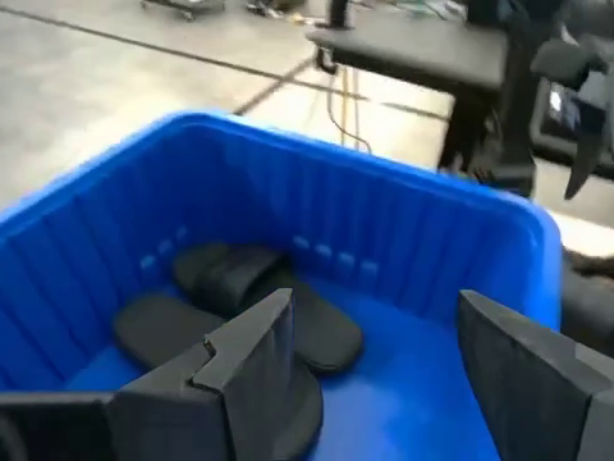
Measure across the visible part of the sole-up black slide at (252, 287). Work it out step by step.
Physical size ≈ 25.4 cm
Edges: (187, 251), (361, 348)
Size in the image = √((361 - 187)² + (348 - 251)²) = 199 px
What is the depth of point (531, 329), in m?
0.08
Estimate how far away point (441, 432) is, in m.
0.43
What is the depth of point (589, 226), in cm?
67.1
